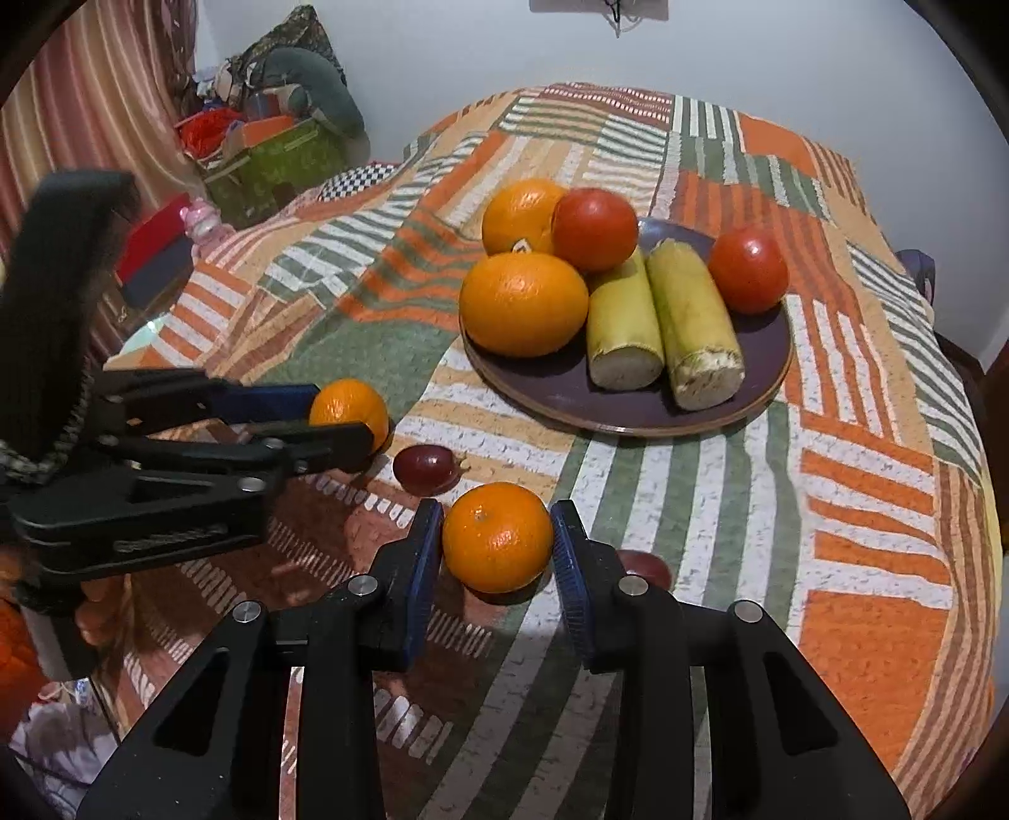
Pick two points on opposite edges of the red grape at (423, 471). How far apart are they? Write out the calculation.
Actual span: about 2.9 cm
Opposite edges: (392, 471), (463, 471)
Span in pixels = 463 - 392 = 71 px
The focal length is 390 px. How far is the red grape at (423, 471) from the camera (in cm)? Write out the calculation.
Depth = focal length * actual span / span in pixels = 390 * 2.9 / 71 = 15.9 cm
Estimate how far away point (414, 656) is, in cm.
6.9
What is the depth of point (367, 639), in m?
0.07
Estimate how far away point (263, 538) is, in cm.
9.1
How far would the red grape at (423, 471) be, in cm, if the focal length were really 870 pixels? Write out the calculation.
Depth = focal length * actual span / span in pixels = 870 * 2.9 / 71 = 35.5 cm
